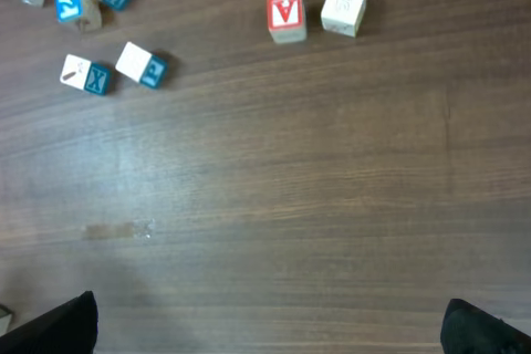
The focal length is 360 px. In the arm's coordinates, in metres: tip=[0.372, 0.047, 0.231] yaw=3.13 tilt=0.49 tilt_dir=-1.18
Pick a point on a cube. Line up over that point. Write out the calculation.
Cube: at (287, 24)
Going straight down, the gripper lands at: (324, 227)
Error right in the image ≈ -0.031 m
Error up in the image ≈ 0.178 m
Image right, in the arm's axes = (cos(yaw), sin(yaw)) = (cos(3.13), sin(3.13)) = (-1.000, 0.012)
Image up, in the arm's axes = (-sin(yaw), cos(yaw)) = (-0.012, -1.000)
Move = error right * image right + error up * image up = -0.031 * (-1.000, 0.012) + 0.178 * (-0.012, -1.000) = (0.029, -0.178) m
Goal = tip + move = (0.372, 0.047) + (0.029, -0.178) = (0.401, -0.131) m
Distance to move = sqrt(0.029^2 + (-0.178)^2) = 0.180 m
Already lined up (within 0.02 m)? 0.180 >= 0.02, so no
